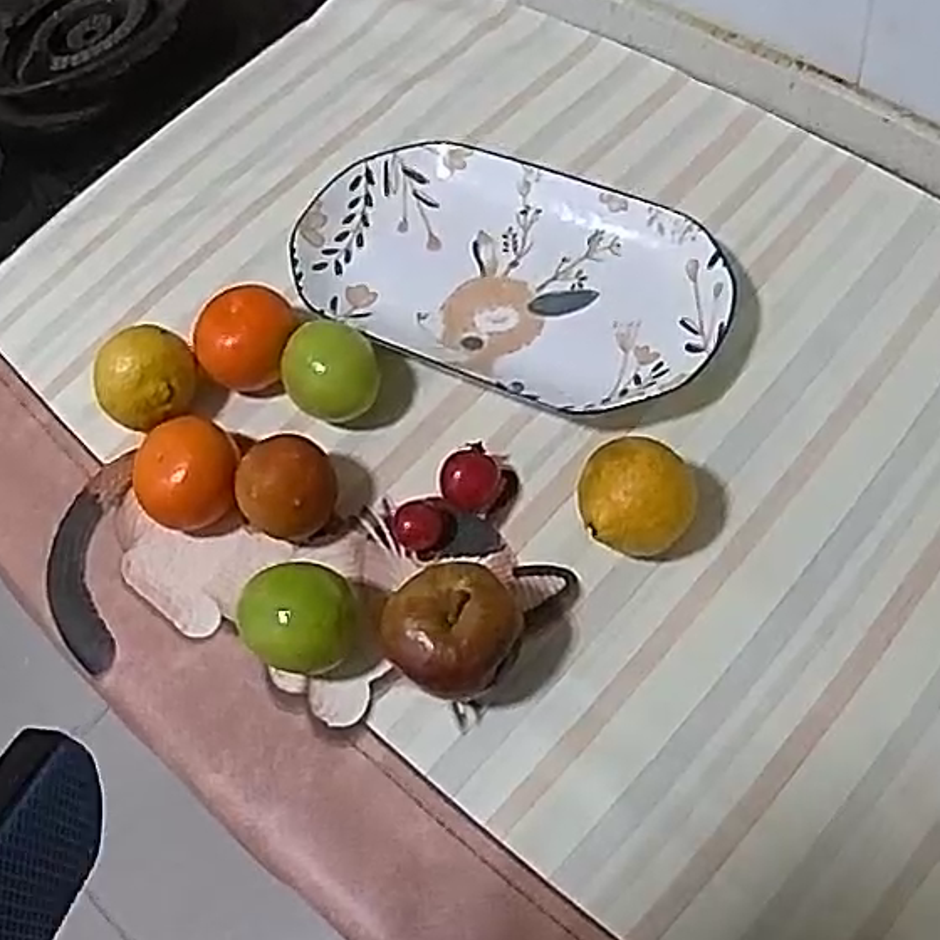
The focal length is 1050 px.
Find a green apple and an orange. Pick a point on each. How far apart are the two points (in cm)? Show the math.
Green apple: pixel (299, 616), depth ≈ 48.2 cm
Orange: pixel (244, 328), depth ≈ 57.4 cm
Offset across the image ≈ 15.7 cm
Depth offset = 57.4 - 48.2 = 9.2 cm
Straight-line distance = √(offset across the image² + depth offset²) = √(15.7² + 9.2²) = 18.2 cm
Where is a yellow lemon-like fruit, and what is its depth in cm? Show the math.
Pixel: (635, 494)
Opposite edges: (637, 437), (637, 556)
Span in the image = 556 - 437 = 119 px
Physical span ≈ 5.7 cm
Depth = focal length × physical span / span in the image = 1050 × 5.7 / 119 = 50.3 cm
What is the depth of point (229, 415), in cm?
60.0
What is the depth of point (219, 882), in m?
1.19
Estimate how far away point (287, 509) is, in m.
0.52
